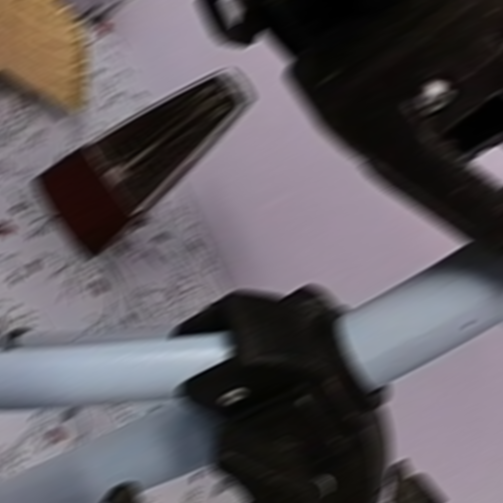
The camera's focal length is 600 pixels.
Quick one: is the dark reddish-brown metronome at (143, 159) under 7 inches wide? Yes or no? Yes
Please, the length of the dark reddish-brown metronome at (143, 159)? Roughly 8.1 inches
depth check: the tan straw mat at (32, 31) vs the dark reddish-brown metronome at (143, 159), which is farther The tan straw mat
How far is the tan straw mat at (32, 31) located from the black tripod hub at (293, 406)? Roughly 26.2 inches
